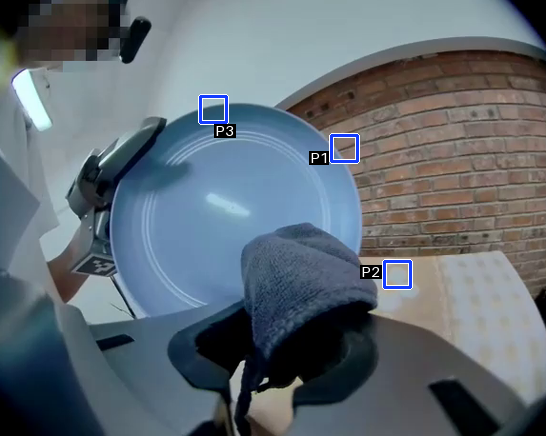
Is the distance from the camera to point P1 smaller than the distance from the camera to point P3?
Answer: No.
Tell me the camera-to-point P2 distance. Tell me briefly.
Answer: The depth is 0.380 m.
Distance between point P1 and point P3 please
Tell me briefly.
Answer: Close to 0.609 m.
